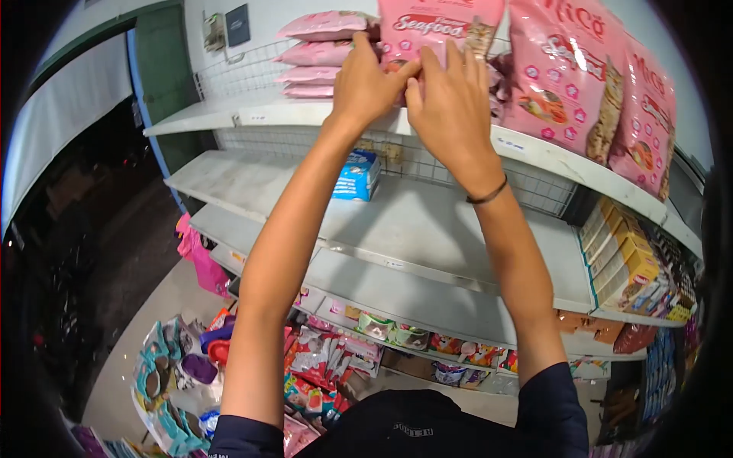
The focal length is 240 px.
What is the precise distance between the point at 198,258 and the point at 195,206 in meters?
0.70

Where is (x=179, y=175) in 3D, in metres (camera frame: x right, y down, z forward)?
(-0.855, -0.234, 0.834)

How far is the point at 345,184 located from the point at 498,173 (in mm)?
454

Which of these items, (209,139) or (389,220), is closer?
(389,220)

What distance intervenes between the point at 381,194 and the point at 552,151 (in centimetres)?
48.4

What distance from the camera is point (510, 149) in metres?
0.25

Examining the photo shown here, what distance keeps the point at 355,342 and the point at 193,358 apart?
912 millimetres

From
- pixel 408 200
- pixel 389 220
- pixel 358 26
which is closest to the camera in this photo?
pixel 358 26

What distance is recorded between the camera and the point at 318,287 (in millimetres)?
786

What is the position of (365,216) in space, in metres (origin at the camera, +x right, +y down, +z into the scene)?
(0.010, -0.023, 0.593)

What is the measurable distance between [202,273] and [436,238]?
1.99 metres

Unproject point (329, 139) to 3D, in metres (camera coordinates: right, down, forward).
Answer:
(-0.033, -0.088, 0.230)

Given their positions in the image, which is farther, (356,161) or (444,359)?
(444,359)

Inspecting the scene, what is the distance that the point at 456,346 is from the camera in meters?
0.80

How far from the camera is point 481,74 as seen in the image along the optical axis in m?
0.21

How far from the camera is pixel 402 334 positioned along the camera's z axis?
0.85 meters

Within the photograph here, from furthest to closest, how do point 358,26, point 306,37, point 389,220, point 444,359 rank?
point 444,359
point 389,220
point 306,37
point 358,26

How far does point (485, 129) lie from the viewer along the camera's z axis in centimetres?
19.7

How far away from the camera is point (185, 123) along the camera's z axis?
474 mm

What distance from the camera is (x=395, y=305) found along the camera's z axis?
0.74 meters

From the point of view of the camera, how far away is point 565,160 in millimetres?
220

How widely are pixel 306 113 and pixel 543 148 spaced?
35.5 cm
